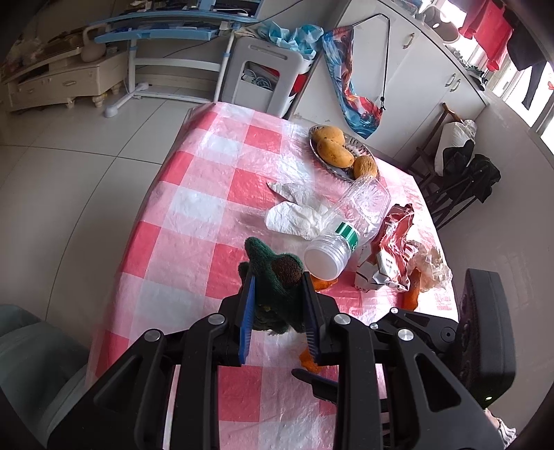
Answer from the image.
Operator: Work out how much farther pixel x=304, y=231 lies from the camera than pixel x=289, y=338 does. (in cm)
Robot: 5.9cm
Operator: Could you estimate how much farther pixel x=435, y=137 is from the camera than pixel x=226, y=114, in cm?
Robot: 74.3cm
Operator: How far is pixel x=289, y=338 away from pixel x=226, y=114, in cm?
Robot: 33.5cm
Operator: Camera-to-pixel x=345, y=283 range, in cm?
Robot: 22.7cm
Operator: Depth estimate for pixel x=157, y=133, please. (in cm)
Robot: 84.0cm
Operator: Estimate the true distance between pixel x=307, y=115 and pixel x=345, y=283. (in cm)
Robot: 112.1cm
Operator: What's the camera's distance to pixel x=307, y=115, in cm?
Robot: 110.3cm
Operator: Estimate the real-world distance between pixel x=435, y=137 and pixel x=304, y=231. (in cm)
Robot: 146.8cm
